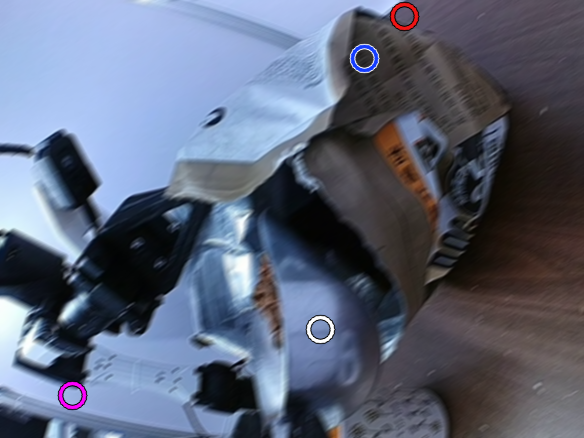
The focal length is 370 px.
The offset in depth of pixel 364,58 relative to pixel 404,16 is -0.327 m.
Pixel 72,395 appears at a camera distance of 0.706 m.
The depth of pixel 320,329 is 0.101 m.
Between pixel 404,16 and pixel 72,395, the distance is 1.053 m.
